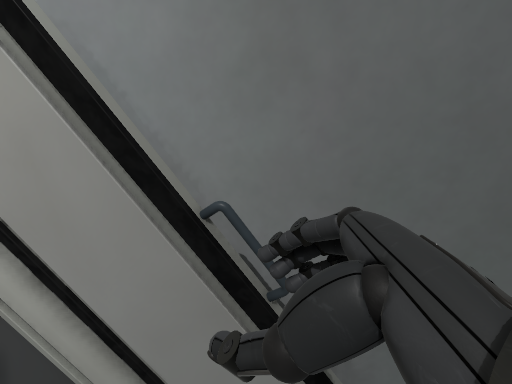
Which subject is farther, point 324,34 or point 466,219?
point 466,219

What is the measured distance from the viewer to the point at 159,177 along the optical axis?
1.136 feet

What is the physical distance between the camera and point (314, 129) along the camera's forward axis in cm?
42.1

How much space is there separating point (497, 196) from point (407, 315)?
0.531 metres

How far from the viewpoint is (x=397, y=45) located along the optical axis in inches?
14.71

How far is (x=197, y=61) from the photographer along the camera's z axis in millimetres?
408

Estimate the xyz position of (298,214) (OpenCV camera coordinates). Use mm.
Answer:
(82, 43, 470)

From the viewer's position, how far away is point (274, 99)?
413 mm

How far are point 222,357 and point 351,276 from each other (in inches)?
2.64

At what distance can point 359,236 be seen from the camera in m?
0.091

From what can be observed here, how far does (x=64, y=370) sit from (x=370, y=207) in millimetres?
722

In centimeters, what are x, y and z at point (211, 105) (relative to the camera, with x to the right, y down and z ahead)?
(-7.8, -15.1, 42.6)

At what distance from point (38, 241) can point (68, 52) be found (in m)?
0.343

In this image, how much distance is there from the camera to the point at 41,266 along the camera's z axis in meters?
0.483

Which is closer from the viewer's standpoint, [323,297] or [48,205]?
[323,297]

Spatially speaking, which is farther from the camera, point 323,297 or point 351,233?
point 351,233

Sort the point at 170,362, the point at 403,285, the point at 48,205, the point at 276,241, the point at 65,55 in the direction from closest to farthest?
the point at 403,285, the point at 276,241, the point at 65,55, the point at 48,205, the point at 170,362

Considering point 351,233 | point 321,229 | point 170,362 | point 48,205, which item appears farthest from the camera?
point 170,362

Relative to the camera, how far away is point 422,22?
362mm

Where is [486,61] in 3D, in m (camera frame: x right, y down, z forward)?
(0.348, -0.197, 0.369)

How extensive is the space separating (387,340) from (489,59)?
501 mm

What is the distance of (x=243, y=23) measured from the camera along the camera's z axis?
0.385 meters

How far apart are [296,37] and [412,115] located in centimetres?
22.6
